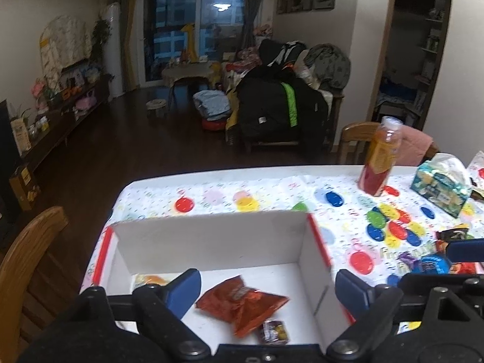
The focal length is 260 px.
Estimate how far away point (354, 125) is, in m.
0.90
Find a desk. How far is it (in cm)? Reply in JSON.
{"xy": [275, 191], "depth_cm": 55.9}
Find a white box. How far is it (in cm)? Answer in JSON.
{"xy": [212, 247], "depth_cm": 36.0}
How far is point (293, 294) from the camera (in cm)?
36.9
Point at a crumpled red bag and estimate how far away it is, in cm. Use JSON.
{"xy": [240, 301], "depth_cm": 29.1}
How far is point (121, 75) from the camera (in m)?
3.48
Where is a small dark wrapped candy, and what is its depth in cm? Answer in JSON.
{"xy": [274, 332], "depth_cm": 29.7}
